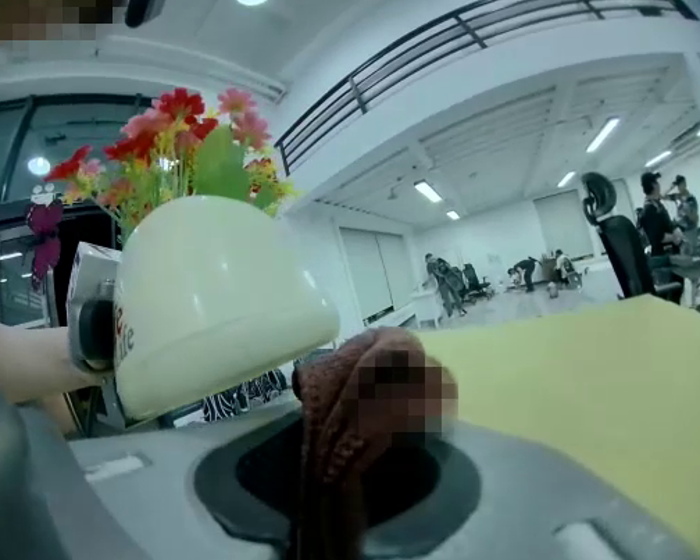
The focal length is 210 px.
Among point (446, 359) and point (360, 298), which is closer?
point (446, 359)

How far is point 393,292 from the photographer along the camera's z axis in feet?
18.348

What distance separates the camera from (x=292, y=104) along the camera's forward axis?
298.0 centimetres

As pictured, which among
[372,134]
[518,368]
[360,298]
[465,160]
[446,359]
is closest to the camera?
[518,368]

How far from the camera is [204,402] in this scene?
167.2 cm

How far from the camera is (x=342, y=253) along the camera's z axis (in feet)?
13.237

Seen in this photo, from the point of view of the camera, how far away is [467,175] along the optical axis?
12.111 feet

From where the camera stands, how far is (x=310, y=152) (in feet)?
9.302

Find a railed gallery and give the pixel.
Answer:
[479, 28]

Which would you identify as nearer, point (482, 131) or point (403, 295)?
point (482, 131)

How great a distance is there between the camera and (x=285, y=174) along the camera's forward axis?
318.9 centimetres

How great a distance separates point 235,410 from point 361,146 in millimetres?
3168

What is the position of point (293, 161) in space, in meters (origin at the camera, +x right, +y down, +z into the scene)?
(-0.871, -1.879, 3.055)

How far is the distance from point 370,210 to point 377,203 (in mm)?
370

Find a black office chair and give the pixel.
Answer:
[615, 238]

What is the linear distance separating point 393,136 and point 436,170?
1.370 meters

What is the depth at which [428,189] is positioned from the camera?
10.613ft

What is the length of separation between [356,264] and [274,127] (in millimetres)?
3177

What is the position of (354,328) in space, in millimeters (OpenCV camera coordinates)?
(94, 913, 3873)
